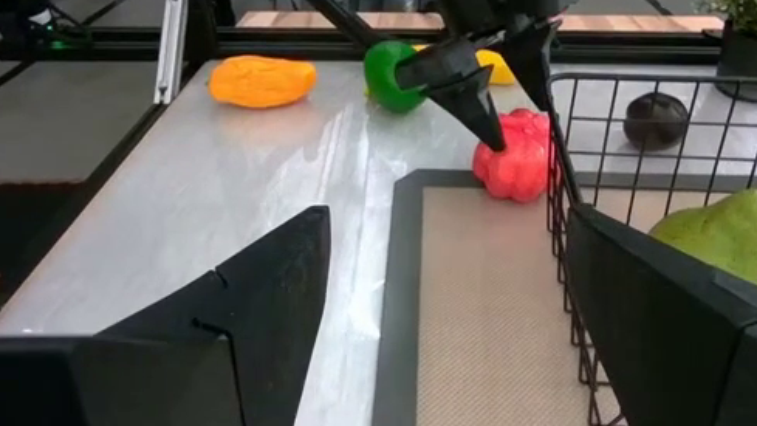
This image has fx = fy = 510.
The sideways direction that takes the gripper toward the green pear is right.
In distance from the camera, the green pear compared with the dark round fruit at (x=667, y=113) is closer.
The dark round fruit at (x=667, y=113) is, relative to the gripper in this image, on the right.
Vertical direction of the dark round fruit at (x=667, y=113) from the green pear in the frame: up
